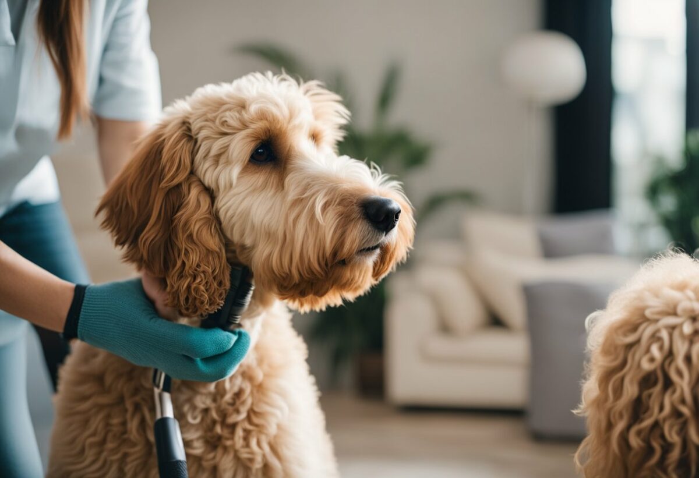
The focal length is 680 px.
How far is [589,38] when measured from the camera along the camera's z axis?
4.88 m

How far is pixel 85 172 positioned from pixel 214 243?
98.7 inches

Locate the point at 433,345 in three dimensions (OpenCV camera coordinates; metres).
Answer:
(0.46, 0.58, 3.70)

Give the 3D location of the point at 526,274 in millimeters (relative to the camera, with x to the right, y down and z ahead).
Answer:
(943, 190, 3604)

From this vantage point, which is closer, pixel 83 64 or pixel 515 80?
pixel 83 64

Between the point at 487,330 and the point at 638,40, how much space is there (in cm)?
262

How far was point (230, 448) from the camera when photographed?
44.8 inches

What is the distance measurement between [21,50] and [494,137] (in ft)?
14.6

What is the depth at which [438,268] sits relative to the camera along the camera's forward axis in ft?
13.2

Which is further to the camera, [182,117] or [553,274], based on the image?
[553,274]

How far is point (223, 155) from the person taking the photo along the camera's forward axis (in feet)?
3.76

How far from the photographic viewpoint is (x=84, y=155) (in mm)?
3559

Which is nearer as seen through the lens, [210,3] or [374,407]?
[374,407]

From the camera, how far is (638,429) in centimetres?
80

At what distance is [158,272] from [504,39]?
466cm

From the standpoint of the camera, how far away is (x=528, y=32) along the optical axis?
17.0ft

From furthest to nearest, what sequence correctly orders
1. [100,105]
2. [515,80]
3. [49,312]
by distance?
1. [515,80]
2. [100,105]
3. [49,312]

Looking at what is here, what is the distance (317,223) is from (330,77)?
4188mm

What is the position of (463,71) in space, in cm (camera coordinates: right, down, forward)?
(88, -130, 524)

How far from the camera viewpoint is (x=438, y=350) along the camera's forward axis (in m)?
3.69

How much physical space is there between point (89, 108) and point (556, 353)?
2452 mm

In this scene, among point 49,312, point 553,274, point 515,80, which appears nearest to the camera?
point 49,312

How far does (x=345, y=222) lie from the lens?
1085mm
